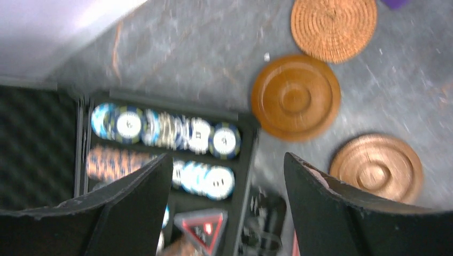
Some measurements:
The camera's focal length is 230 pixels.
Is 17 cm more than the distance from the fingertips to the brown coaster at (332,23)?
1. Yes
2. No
2
